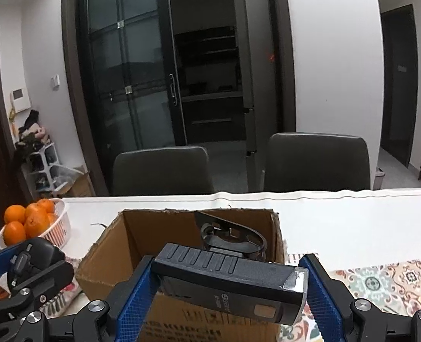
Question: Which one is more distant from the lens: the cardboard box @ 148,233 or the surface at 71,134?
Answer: The surface at 71,134.

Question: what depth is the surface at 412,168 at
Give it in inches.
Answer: The depth is 81 in.

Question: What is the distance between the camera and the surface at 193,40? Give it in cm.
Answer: Maybe 306 cm.

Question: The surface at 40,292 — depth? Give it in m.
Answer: It's roughly 0.10 m from the lens.

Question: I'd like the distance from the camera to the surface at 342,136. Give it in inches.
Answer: About 29 in from the camera.

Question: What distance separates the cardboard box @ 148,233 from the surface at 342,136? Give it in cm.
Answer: My estimate is 71 cm.

